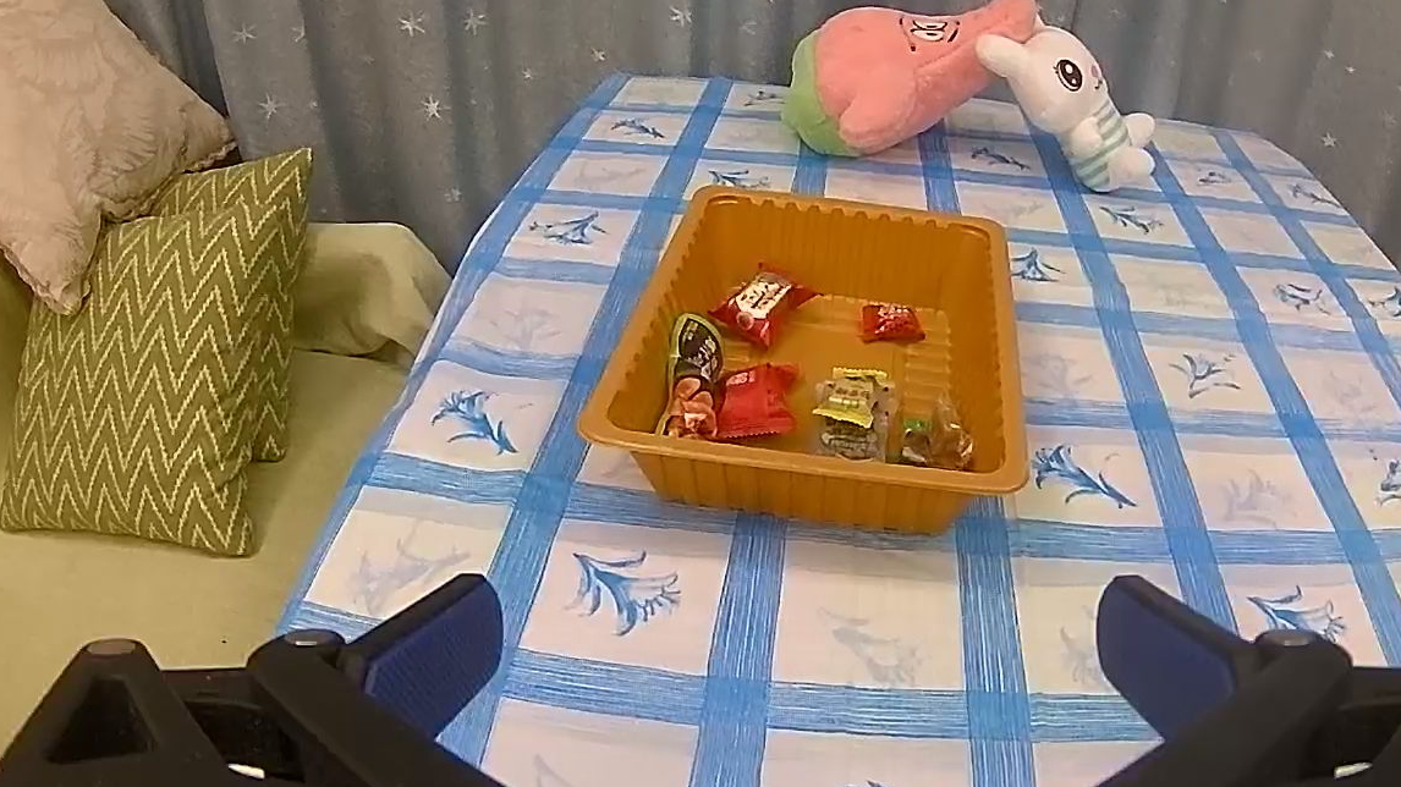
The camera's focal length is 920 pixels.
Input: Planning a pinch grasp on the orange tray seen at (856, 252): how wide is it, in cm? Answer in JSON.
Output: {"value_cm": 21.6}
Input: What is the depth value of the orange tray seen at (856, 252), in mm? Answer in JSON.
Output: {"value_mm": 634}
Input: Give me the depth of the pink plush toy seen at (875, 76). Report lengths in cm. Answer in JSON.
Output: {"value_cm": 76.8}
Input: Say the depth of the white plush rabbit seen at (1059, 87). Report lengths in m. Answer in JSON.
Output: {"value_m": 0.748}
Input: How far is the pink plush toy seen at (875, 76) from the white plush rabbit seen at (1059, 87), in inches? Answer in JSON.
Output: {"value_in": 6.3}
